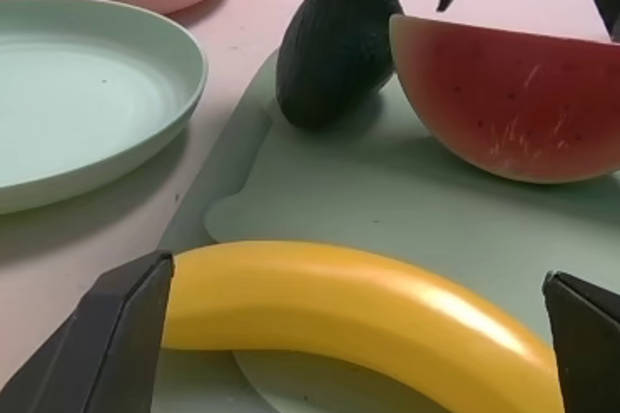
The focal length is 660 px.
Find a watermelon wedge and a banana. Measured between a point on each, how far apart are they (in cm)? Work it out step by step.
Watermelon wedge: at (540, 109), depth ≈ 26.3 cm
Banana: at (358, 306), depth ≈ 18.3 cm
Offset across the image ≈ 10.7 cm
Depth offset = 26.3 − 18.3 = 8.0 cm
Total distance = √(offset across the image² + depth offset²) = √(10.7² + 8.0²) = 13.4 cm
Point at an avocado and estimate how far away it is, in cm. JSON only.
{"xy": [335, 59], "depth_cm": 29.7}
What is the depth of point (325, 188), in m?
0.281
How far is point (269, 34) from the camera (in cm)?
41.3
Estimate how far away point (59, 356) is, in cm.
8.8
